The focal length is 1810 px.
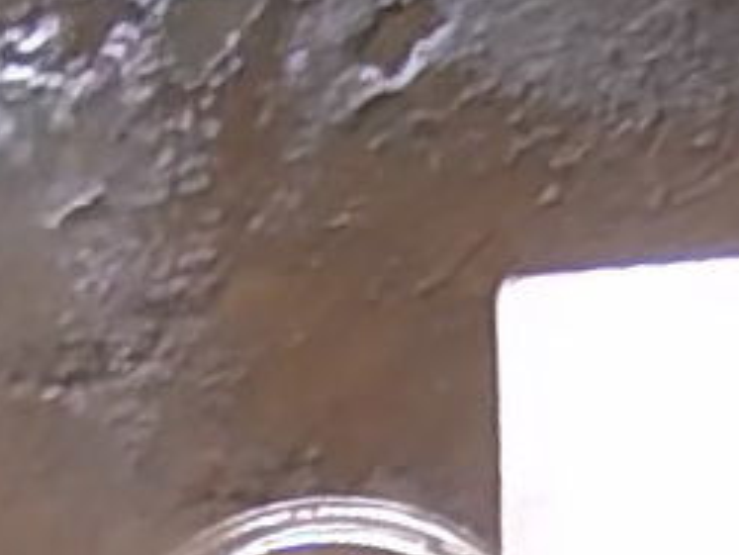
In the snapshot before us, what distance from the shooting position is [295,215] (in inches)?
31.78

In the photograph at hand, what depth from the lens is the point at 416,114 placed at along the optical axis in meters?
0.816

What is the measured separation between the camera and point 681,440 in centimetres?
41.1

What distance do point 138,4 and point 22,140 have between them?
0.084m

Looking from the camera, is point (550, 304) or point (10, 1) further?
point (10, 1)

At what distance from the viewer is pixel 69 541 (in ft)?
2.526

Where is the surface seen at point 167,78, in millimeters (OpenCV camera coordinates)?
(-91, -91, 839)

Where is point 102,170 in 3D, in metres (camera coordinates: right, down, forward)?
(-0.119, -0.048, 0.824)

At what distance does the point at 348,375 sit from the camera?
0.778m

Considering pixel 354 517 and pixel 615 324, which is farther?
pixel 354 517

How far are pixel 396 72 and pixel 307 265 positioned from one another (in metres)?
0.099

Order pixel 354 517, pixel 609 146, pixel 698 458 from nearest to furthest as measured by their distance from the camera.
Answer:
pixel 698 458 → pixel 354 517 → pixel 609 146

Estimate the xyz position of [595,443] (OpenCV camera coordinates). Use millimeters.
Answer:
(53, 39, 420)

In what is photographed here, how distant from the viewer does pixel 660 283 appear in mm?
433

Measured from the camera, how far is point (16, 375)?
0.797 meters

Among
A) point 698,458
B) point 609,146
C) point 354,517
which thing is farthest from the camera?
point 609,146

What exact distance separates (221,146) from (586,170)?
0.165m

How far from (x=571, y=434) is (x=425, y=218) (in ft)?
1.248

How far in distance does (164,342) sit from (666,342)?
0.402 metres

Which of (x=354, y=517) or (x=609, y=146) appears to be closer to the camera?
(x=354, y=517)

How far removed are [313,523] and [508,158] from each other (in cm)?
29.2

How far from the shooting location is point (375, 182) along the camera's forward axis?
808 mm

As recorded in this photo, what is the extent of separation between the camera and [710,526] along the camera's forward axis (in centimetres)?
39.4
